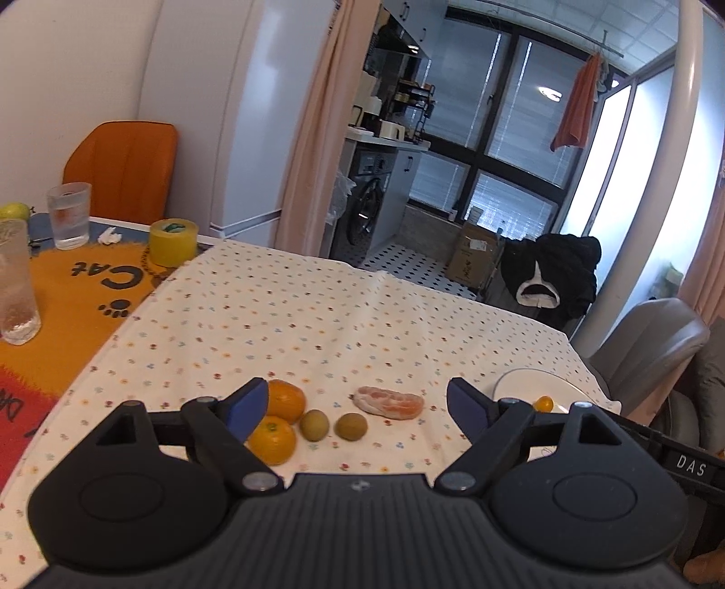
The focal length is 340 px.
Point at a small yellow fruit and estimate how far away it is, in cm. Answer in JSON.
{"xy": [351, 426], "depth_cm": 28.6}
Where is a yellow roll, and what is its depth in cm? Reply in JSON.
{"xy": [172, 238], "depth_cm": 43.3}
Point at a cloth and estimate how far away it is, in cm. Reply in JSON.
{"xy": [575, 123], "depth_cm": 154.0}
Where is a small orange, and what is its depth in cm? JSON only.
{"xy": [273, 440], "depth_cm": 24.1}
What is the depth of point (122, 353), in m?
0.283
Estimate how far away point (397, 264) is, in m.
2.548
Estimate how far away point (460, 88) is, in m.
2.377
